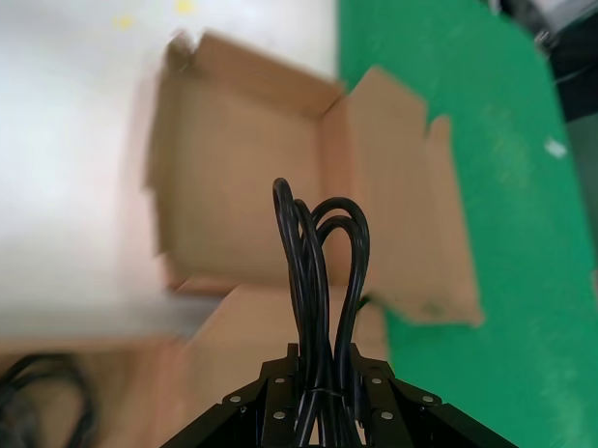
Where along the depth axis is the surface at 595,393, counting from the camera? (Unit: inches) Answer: Approximately 22.3in
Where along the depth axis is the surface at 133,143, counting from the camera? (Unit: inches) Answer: Approximately 13.9in
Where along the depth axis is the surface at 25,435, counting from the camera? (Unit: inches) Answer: Approximately 9.6in
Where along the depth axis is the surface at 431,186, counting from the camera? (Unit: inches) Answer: Approximately 20.5in
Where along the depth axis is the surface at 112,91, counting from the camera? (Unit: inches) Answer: Approximately 14.1in
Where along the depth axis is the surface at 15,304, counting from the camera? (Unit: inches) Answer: Approximately 10.8in
